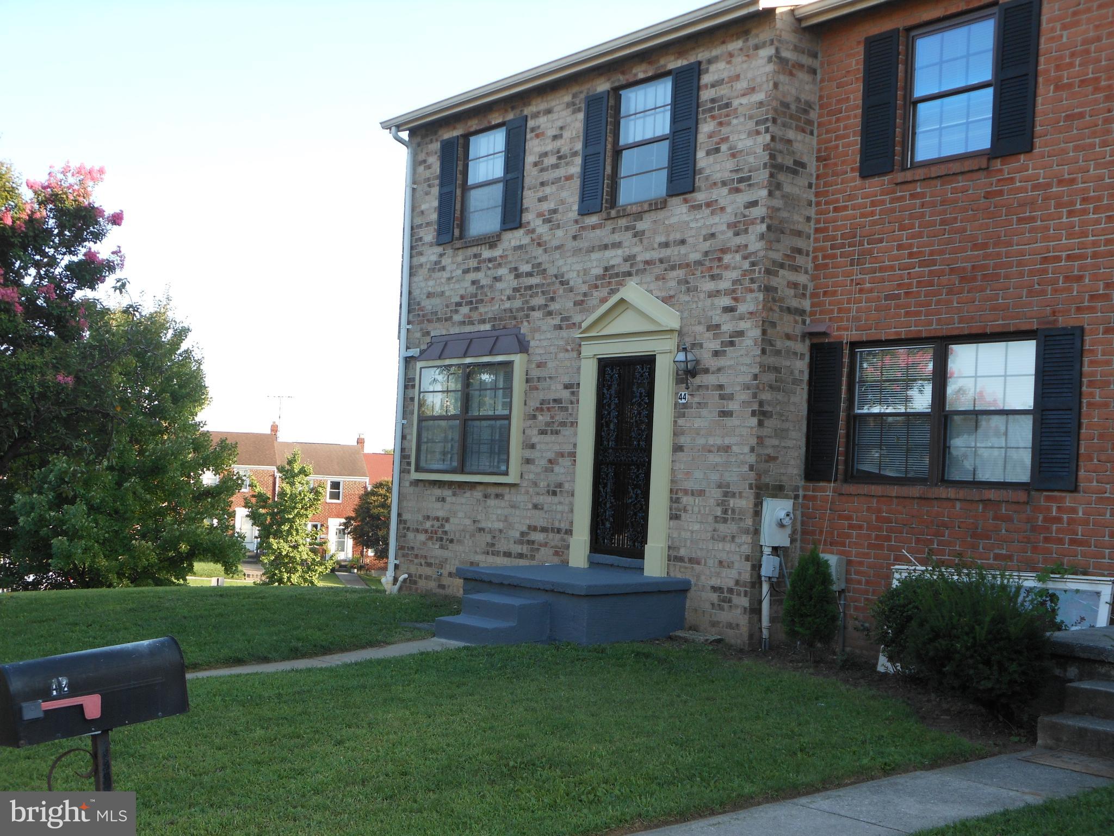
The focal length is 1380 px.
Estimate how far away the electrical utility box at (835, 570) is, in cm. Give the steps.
Endpoints: (829, 553), (843, 590)
Physical size ~ 35.4 cm
Size in the image = sqrt((843 - 829)**2 + (590 - 553)**2) = 40 px
Distance = focal length * physical size / size in the image = 1380 * 35.4 / 40 = 1221.3 cm
